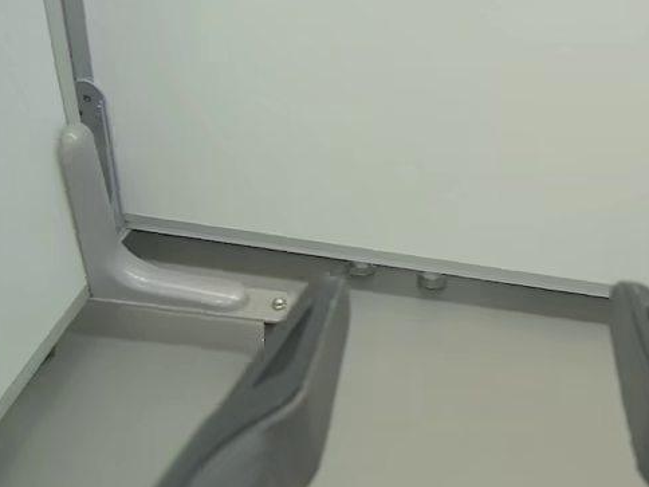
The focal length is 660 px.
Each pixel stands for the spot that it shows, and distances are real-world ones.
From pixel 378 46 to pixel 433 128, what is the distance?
102 mm

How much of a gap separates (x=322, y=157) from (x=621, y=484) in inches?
19.20

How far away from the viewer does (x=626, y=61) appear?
0.63 metres

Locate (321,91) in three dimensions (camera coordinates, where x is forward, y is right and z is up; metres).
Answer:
(0.720, 0.001, 0.160)

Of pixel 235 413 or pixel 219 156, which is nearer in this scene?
pixel 235 413

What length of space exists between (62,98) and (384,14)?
1.008 feet

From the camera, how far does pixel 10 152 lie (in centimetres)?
57.9

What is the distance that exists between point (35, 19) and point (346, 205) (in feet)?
1.15

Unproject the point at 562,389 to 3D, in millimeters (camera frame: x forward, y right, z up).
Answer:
(731, 285, -174)

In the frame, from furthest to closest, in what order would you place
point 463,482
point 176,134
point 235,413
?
point 176,134 > point 463,482 > point 235,413

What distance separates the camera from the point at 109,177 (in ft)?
2.73

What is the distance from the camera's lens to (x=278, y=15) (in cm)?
69.0

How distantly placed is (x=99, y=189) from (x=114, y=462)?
0.26 metres

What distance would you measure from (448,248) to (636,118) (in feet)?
0.87

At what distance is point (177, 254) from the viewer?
35.51 inches

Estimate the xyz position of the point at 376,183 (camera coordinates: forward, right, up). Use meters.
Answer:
(0.764, 0.063, 0.070)

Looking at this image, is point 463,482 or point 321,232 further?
point 321,232

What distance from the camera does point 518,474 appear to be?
632 millimetres

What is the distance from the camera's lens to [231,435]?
0.09 meters

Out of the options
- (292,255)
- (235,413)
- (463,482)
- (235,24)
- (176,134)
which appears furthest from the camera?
(292,255)

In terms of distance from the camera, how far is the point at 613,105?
0.66 metres

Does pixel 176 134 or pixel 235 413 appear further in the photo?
pixel 176 134

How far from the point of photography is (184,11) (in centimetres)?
71.0
